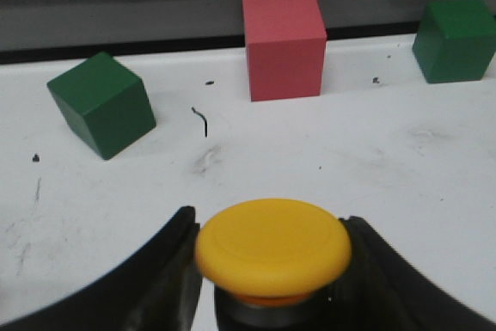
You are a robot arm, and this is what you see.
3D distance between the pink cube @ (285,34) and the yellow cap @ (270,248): 0.238 m.
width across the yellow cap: 0.037 m.
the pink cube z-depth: 0.310 m.
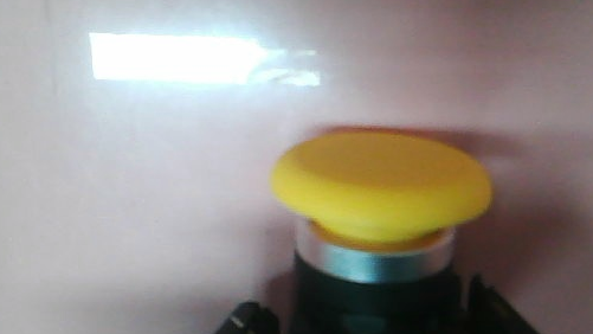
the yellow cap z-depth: 0.095 m.
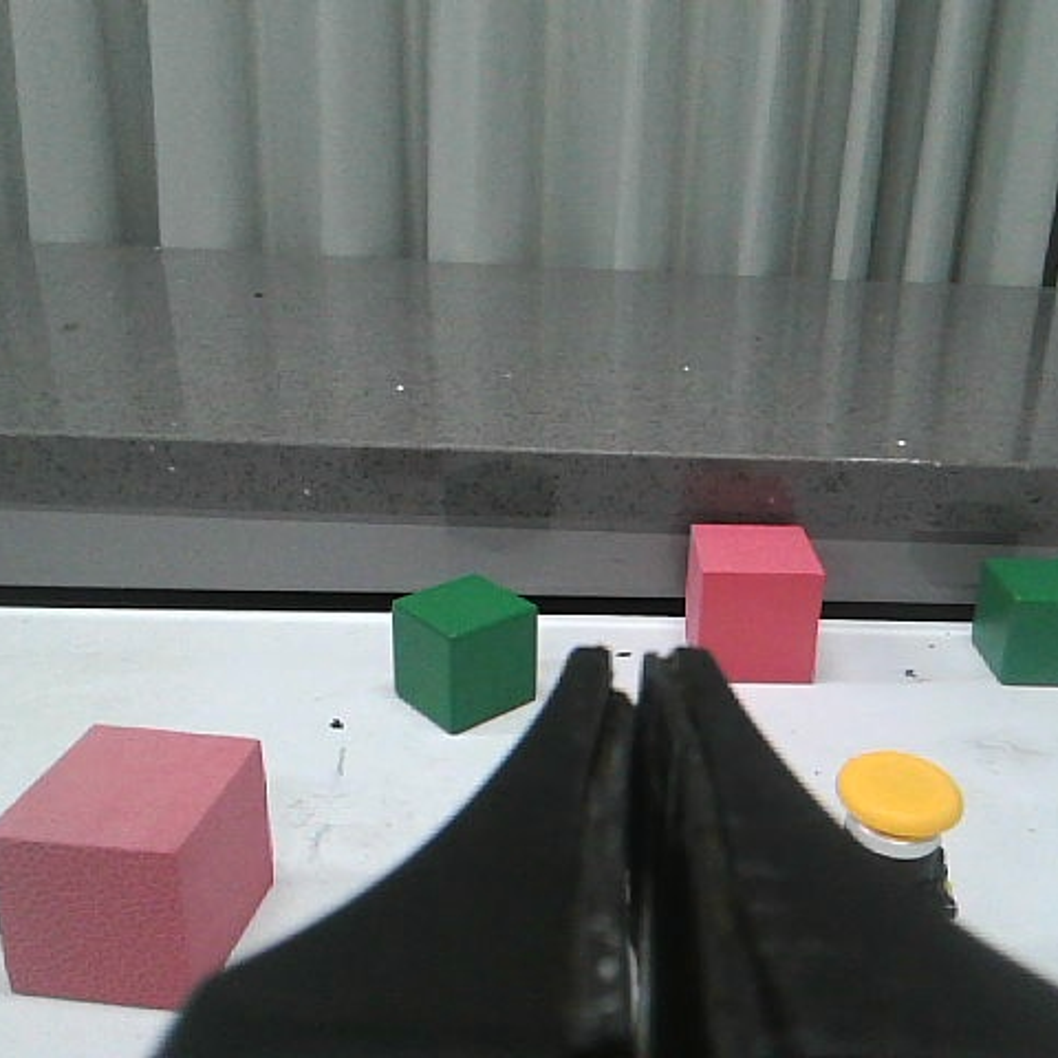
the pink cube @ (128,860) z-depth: 0.312 m.
